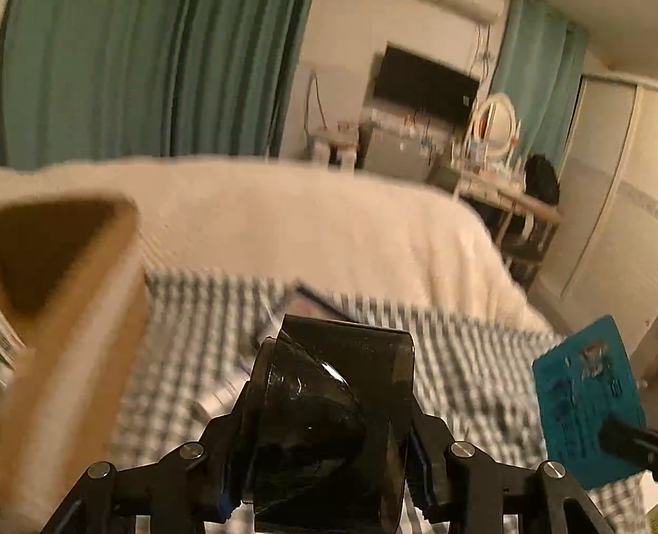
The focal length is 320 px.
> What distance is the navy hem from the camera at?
This image doesn't seem to have a navy hem in it.
> The checkered cloth located at (469,368) is how far from the camera?
34.0 cm
> Going by depth from the camera, is the surface at (447,219) the nearer one relative to the cardboard box? True or false?
false
